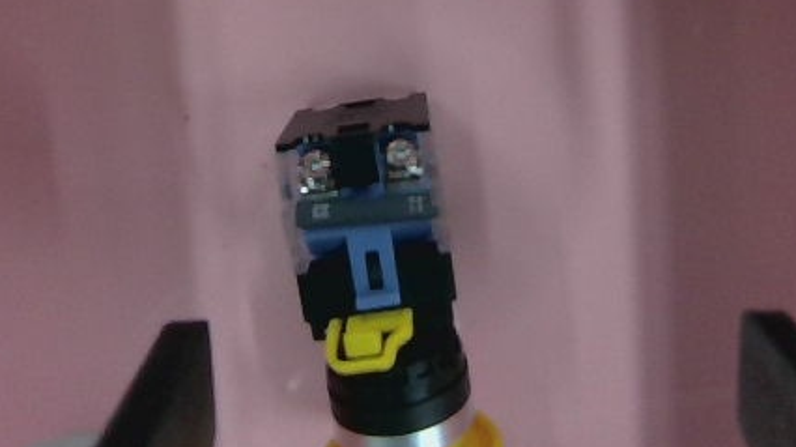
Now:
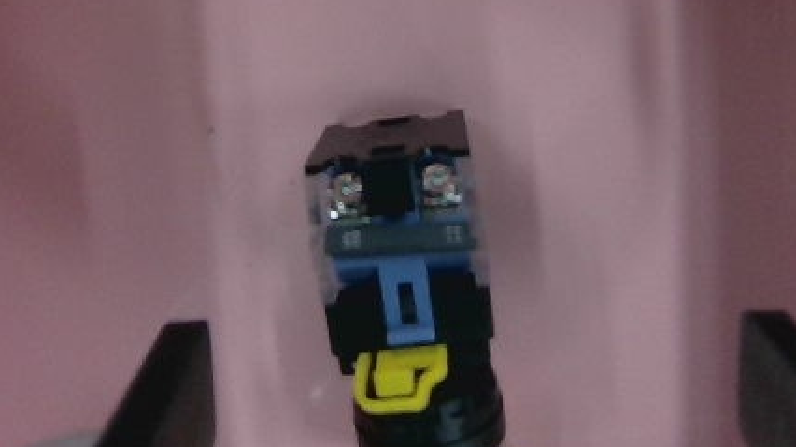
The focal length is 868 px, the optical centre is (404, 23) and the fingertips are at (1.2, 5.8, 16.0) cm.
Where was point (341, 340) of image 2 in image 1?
[313, 307]
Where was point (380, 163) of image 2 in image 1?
[346, 139]
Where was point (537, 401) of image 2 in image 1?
[499, 368]
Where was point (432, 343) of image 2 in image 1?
[398, 307]
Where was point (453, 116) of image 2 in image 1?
[415, 98]
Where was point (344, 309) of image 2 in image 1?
[315, 278]
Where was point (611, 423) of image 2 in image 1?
[570, 385]
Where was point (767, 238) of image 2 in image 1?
[711, 211]
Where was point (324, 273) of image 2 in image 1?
[295, 245]
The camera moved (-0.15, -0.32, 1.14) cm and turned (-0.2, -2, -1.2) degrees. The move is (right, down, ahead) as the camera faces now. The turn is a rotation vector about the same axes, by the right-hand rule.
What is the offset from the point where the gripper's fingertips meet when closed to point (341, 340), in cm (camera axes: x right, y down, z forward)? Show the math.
In image 1: (313, 307)
Lens distortion: small
Without the rotation = (313, 307) rotated by (0.2, 2, 1.2) degrees = (338, 301)
Disparity in y = 301 - 340 = -39 px
Pixels from centre = 301 - 23 = 278 px
Depth = (focal length × move down - pixels from centre × move ahead) / disparity = (868 × (-0.32) - 278 × 1.14) / (-39) = (-277.76 - 316.92) / (-39) = -594.68 / (-39) = 15.2 cm
Right of the camera = (x - centre x) × depth / focal length = (341 - 404) × 15.2 / 868 = -1.1 cm
Down from the camera = (y - centre y) × depth / focal length = (340 - 23) × 15.2 / 868 = 5.6 cm
From the fingertips = (right, down, depth) - fingertips = (-1.1, 5.6, 15.2) - (1.2, 5.8, 16.0) = (-2.3, -0.2, -0.8) cm
Between the fingers? maybe
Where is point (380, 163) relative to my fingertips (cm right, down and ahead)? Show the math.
In image 1: (346, 139)
Lens distortion: small
Without the rotation = (346, 139) rotated by (0.2, 2, 1.2) degrees = (374, 135)
Disparity in y = 135 - 163 = -28 px
Pixels from centre = 135 - 23 = 112 px
Depth = (focal length × move down - pixels from centre × move ahead) / disparity = (868 × (-0.32) - 112 × 1.14) / (-28) = (-277.76 - 127.68) / (-28) = -405.44 / (-28) = 14.5 cm
Right of the camera = (x - centre x) × depth / focal length = (380 - 404) × 14.5 / 868 = -0.4 cm
Down from the camera = (y - centre y) × depth / focal length = (163 - 23) × 14.5 / 868 = 2.3 cm
From the fingertips = (right, down, depth) - fingertips = (-0.4, 2.3, 14.5) - (1.2, 5.8, 16.0) = (-1.6, -3.5, -1.5) cm
Between the fingers? no
